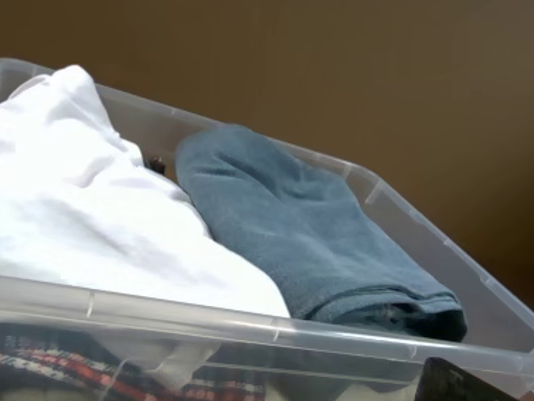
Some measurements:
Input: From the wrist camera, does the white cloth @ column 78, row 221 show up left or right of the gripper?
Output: Should be left.
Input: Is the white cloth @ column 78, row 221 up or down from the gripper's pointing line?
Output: Go down.
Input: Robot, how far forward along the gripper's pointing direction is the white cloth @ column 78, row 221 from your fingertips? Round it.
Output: About 0.13m along the axis.
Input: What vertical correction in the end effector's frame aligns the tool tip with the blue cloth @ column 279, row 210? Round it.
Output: The gripper should go 0.08m down.
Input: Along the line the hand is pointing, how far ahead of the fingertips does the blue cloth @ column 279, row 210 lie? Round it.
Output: Around 0.24m to go.
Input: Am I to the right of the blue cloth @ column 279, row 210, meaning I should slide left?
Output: No.
